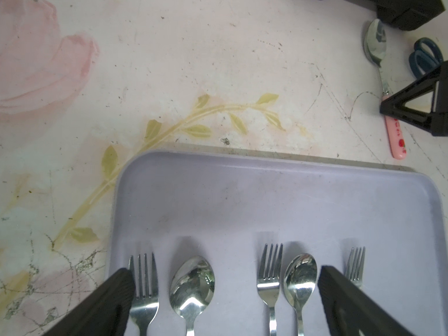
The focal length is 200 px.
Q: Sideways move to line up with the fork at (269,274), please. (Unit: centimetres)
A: Close to 4.2 cm right.
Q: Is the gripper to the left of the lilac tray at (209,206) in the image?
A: No
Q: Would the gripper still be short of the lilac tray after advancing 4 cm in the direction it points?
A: Yes
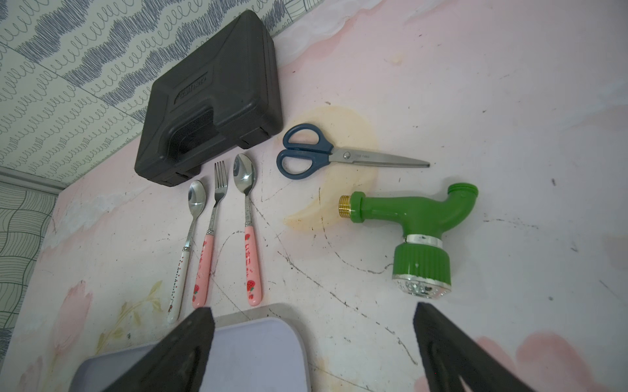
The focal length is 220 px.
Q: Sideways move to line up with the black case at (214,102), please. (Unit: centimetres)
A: Close to 12.6 cm left.
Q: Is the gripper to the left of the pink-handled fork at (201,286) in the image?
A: No
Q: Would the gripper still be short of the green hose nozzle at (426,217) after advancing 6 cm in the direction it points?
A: Yes
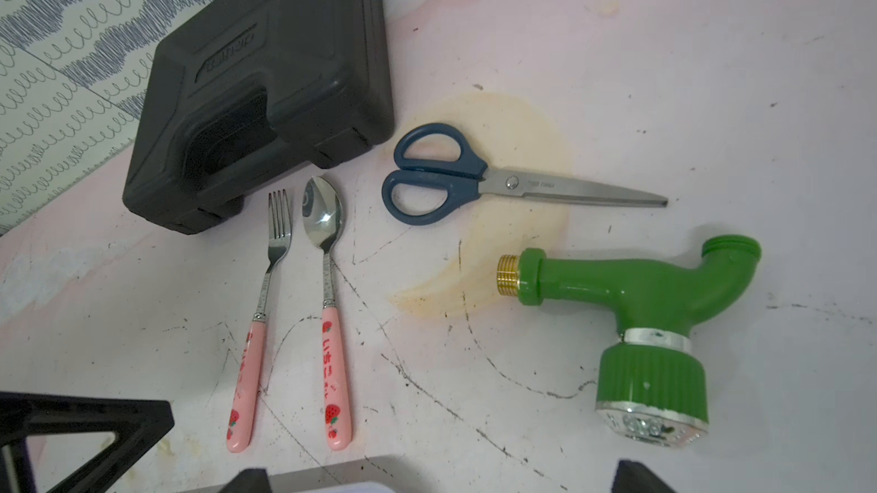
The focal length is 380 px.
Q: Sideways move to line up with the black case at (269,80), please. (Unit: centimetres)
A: Close to 12.0 cm left.
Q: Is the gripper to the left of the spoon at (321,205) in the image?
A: No
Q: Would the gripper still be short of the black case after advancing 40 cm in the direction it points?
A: No
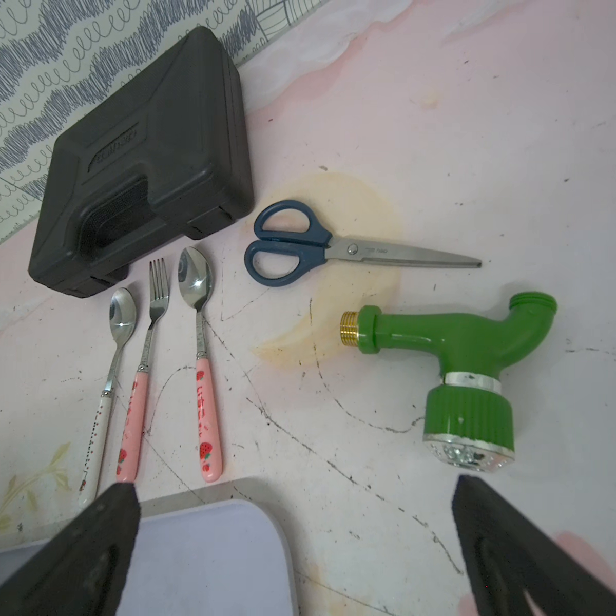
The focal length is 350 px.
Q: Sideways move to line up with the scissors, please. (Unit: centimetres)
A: Close to 1.3 cm right.
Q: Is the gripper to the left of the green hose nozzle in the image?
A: Yes
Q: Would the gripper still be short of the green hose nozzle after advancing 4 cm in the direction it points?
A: Yes
